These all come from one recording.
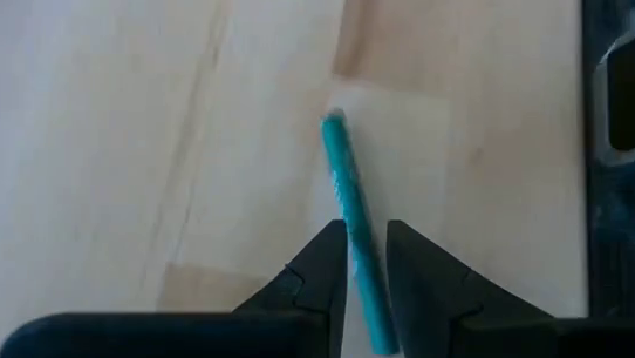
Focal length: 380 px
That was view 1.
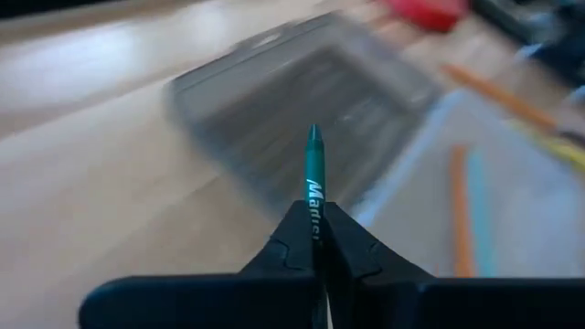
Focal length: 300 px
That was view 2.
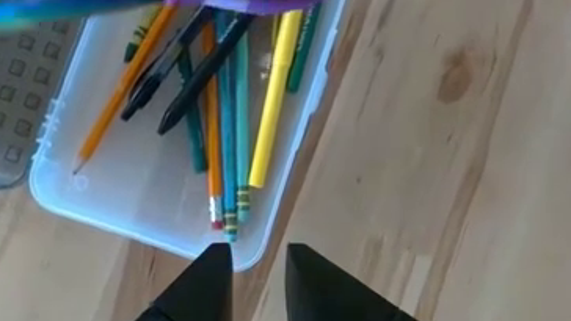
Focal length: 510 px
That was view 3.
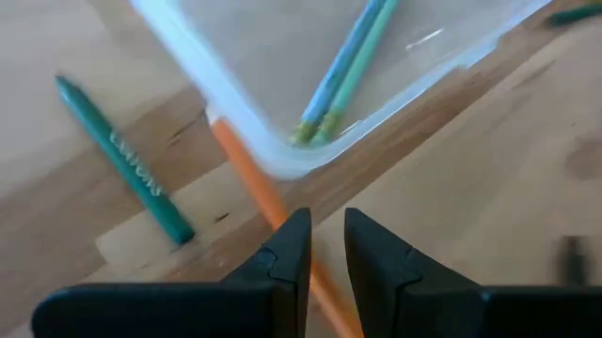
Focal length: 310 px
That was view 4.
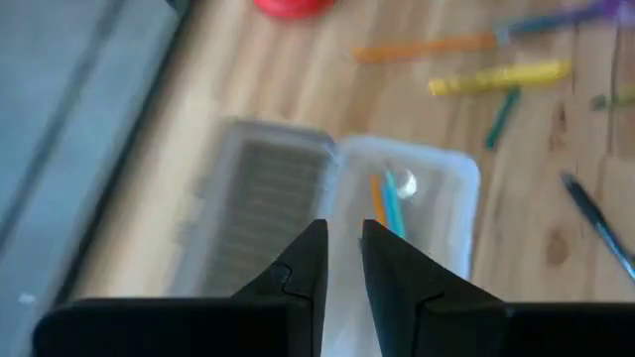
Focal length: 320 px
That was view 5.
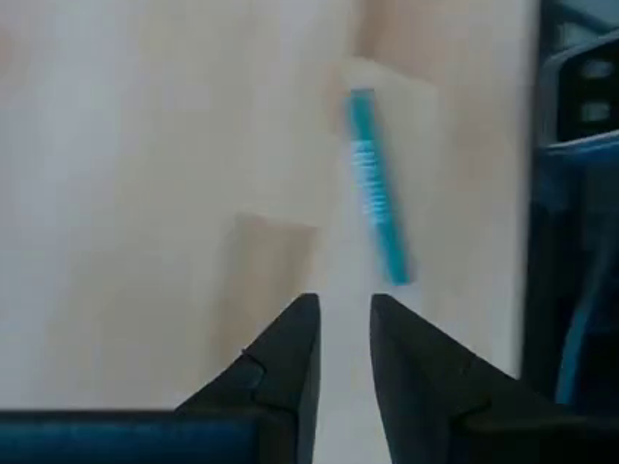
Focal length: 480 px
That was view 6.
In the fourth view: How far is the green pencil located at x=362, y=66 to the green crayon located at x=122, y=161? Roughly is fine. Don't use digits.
One hundred seventeen millimetres
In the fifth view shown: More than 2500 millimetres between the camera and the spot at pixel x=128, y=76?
No
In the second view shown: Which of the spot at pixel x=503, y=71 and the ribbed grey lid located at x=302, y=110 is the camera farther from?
The spot at pixel x=503, y=71
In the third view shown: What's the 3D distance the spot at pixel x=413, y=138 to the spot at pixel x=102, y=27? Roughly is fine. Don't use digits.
One hundred ninety-nine millimetres
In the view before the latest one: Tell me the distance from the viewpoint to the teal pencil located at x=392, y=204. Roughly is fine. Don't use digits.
Three hundred twenty-six millimetres
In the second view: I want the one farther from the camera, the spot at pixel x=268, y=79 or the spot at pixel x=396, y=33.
The spot at pixel x=396, y=33
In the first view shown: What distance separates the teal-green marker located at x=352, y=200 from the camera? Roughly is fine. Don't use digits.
One hundred twenty-three millimetres
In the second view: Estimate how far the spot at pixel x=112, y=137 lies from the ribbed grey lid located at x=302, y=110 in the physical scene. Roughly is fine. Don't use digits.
One hundred thirty-seven millimetres
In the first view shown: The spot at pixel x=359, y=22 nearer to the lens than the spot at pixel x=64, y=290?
No
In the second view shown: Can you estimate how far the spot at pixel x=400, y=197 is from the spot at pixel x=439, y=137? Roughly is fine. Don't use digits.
Ninety-eight millimetres
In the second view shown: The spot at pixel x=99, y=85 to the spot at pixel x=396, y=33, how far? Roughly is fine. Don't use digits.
Three hundred forty-eight millimetres
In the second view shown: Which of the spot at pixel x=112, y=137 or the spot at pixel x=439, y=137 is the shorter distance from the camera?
The spot at pixel x=112, y=137
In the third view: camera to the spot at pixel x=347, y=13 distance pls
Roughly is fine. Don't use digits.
Three hundred thirty millimetres
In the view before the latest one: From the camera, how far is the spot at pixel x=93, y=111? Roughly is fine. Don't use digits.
One thousand five hundred two millimetres
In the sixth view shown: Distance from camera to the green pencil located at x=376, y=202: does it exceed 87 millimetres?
Yes
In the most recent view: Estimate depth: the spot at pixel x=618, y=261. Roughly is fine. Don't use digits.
Two hundred thirty-two millimetres
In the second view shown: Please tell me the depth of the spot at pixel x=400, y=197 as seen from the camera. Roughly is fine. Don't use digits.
Two hundred twenty-seven millimetres
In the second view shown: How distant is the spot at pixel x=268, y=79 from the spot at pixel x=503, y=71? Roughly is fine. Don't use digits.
Three hundred seventy-nine millimetres
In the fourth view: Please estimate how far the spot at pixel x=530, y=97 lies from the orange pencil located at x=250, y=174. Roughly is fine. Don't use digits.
One hundred seventy-six millimetres
